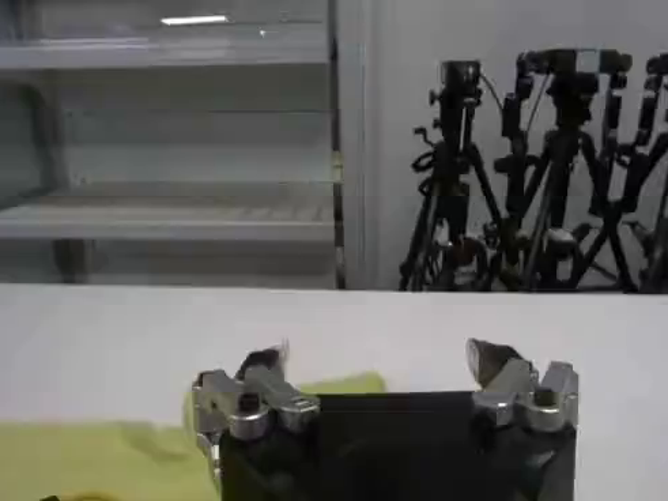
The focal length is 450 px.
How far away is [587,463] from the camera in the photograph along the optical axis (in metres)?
0.28

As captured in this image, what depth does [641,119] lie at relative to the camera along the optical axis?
1.11 m

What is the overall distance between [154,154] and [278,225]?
0.61m

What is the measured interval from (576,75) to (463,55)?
473mm

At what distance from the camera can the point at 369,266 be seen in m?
1.50

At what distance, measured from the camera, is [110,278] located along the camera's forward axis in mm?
1473

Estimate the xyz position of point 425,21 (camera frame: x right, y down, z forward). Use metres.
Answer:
(0.273, -0.681, 1.330)

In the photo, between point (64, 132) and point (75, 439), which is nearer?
point (75, 439)

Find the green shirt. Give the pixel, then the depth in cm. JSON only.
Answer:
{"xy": [68, 455], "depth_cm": 31.7}

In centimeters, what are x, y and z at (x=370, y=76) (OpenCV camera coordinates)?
(11.4, -52.8, 137.7)

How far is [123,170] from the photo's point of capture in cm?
140.8

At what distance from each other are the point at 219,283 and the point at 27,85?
30.01 inches

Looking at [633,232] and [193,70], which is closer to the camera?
[633,232]

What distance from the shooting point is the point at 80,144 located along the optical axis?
1.40 meters

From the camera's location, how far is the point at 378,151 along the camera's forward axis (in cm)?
143.3

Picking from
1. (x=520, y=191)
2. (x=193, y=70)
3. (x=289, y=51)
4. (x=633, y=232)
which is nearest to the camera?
(x=289, y=51)

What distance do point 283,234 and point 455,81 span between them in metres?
0.47

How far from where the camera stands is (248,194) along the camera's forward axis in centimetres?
124.2
